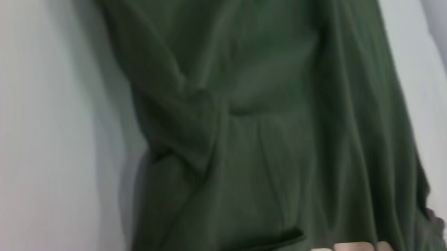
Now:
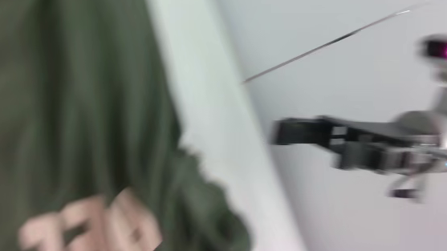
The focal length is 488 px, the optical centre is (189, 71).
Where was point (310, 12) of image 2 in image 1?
out of view
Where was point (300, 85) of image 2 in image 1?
out of view
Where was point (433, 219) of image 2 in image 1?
out of view
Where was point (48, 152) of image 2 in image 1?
[327, 190]
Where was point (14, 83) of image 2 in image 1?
[305, 120]
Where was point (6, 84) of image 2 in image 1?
[300, 120]
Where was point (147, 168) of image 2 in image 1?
[404, 225]
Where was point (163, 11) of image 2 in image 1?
[407, 63]
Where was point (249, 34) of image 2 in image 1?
out of view
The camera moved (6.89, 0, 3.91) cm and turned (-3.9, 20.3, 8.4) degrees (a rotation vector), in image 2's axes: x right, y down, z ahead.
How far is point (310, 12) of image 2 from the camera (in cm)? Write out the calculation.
Same point in image 1: out of view, so can't triangulate
Estimated depth ≈ 82.8 cm
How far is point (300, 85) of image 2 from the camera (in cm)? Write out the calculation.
Same point in image 1: out of view, so can't triangulate
Estimated depth ≈ 83.1 cm
